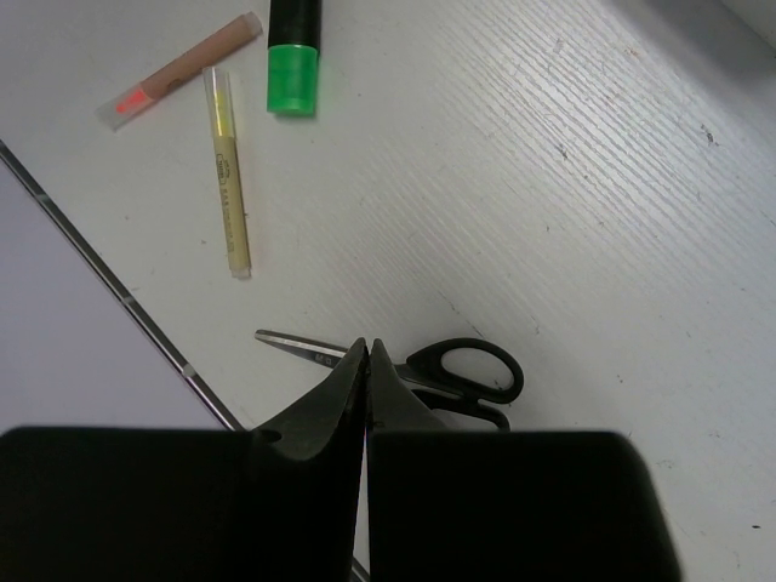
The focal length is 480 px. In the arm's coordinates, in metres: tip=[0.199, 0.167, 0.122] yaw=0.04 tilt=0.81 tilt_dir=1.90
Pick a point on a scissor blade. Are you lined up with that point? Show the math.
Scissor blade: pixel (327, 354)
Where the gripper would land if lowered straight down: (436, 305)
Gap right in the image ≈ -0.062 m
Gap up in the image ≈ -0.032 m
Image right, in the arm's axes = (cos(yaw), sin(yaw)) = (cos(0.04), sin(0.04)) = (0.999, 0.040)
Image up, in the arm's axes = (-sin(yaw), cos(yaw)) = (-0.040, 0.999)
Move = gap right * image right + gap up * image up = -0.062 * (0.999, 0.040) + (-0.032) * (-0.040, 0.999) = (-0.061, -0.034) m
Goal = tip + move = (0.199, 0.167) + (-0.061, -0.034) = (0.138, 0.133) m
Distance to move = sqrt((-0.061)^2 + (-0.034)^2) = 0.070 m
Lined up (within 0.02 m)? 0.070 >= 0.02, so no
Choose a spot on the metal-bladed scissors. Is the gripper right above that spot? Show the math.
Metal-bladed scissors: pixel (424, 370)
Where the gripper would land if lowered straight down: (436, 305)
Gap right in the image ≈ -0.004 m
Gap up in the image ≈ -0.035 m
Image right, in the arm's axes = (cos(yaw), sin(yaw)) = (cos(0.04), sin(0.04)) = (0.999, 0.040)
Image up, in the arm's axes = (-sin(yaw), cos(yaw)) = (-0.040, 0.999)
Move = gap right * image right + gap up * image up = -0.004 * (0.999, 0.040) + (-0.035) * (-0.040, 0.999) = (-0.003, -0.035) m
Goal = tip + move = (0.199, 0.167) + (-0.003, -0.035) = (0.196, 0.132) m
Distance to move = sqrt((-0.003)^2 + (-0.035)^2) = 0.035 m
Lined up (within 0.02 m)? 0.035 >= 0.02, so no
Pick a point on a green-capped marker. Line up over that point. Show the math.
Green-capped marker: pixel (284, 97)
Where the gripper would land if lowered straight down: (436, 305)
Gap right in the image ≈ -0.079 m
Gap up in the image ≈ 0.109 m
Image right, in the arm's axes = (cos(yaw), sin(yaw)) = (cos(0.04), sin(0.04)) = (0.999, 0.040)
Image up, in the arm's axes = (-sin(yaw), cos(yaw)) = (-0.040, 0.999)
Move = gap right * image right + gap up * image up = -0.079 * (0.999, 0.040) + 0.109 * (-0.040, 0.999) = (-0.083, 0.106) m
Goal = tip + move = (0.199, 0.167) + (-0.083, 0.106) = (0.116, 0.273) m
Distance to move = sqrt((-0.083)^2 + 0.106^2) = 0.135 m
Lined up to begin with (within 0.02 m)? 0.135 >= 0.02, so no
